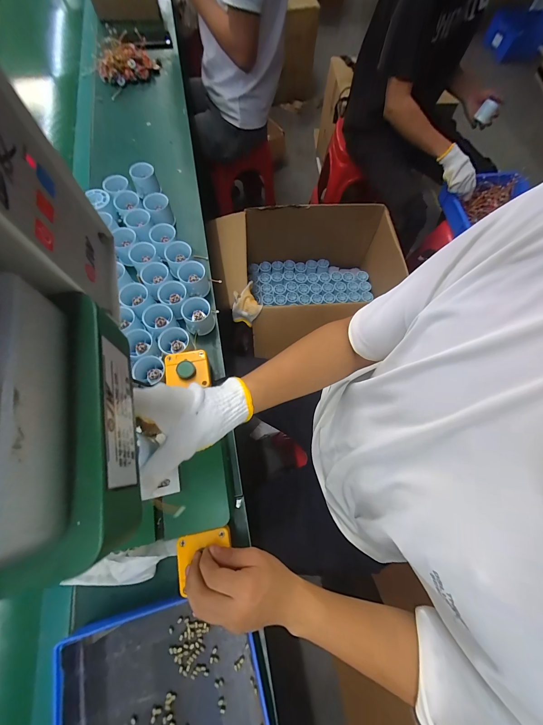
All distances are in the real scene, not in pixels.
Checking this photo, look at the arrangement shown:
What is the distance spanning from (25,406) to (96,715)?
495mm

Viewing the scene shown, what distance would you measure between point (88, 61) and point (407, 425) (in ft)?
4.475

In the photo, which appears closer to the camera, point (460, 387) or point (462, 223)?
point (460, 387)

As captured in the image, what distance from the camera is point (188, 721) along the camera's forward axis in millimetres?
341

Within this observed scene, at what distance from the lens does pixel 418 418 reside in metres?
0.274

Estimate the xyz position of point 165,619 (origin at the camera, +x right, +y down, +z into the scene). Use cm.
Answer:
(-14.5, 35.0, 37.4)

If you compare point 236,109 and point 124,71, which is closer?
point 124,71

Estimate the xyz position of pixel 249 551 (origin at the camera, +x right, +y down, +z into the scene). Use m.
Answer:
(-0.029, 0.244, 0.355)

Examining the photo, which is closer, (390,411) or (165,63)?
(390,411)

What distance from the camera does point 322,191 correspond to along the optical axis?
6.186ft

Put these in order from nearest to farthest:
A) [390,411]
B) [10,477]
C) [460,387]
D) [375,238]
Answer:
[10,477] < [460,387] < [390,411] < [375,238]

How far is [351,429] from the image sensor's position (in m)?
0.424

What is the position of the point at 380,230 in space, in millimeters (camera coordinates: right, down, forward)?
(486, -589, 1230)

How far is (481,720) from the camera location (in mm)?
245

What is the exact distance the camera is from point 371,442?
364 mm

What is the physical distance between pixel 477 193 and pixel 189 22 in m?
1.854

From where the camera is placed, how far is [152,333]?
486mm

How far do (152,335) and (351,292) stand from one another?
41.56 inches

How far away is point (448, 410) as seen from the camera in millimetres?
240

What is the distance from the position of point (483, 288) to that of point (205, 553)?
40.1 cm

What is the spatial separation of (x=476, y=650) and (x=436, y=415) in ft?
0.607

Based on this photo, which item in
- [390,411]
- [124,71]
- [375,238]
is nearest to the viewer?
[390,411]

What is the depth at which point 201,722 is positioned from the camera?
0.342m
